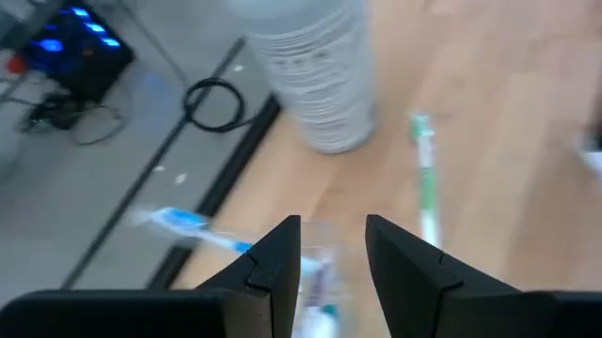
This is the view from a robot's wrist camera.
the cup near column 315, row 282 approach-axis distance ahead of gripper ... 15.7 cm
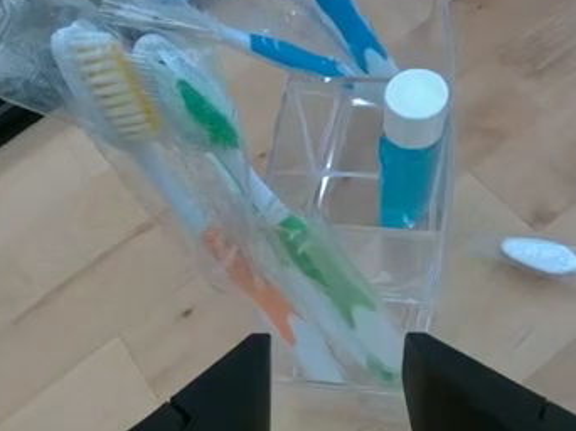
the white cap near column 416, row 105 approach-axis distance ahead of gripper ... 10.4 cm
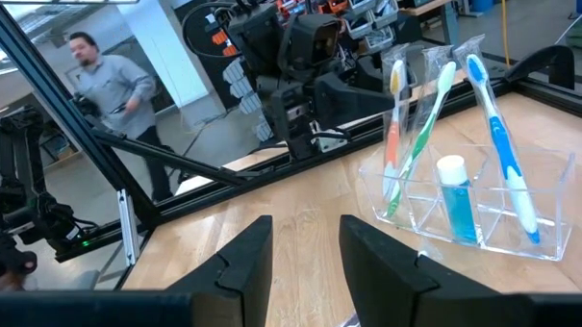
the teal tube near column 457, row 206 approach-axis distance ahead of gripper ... 17.1 cm
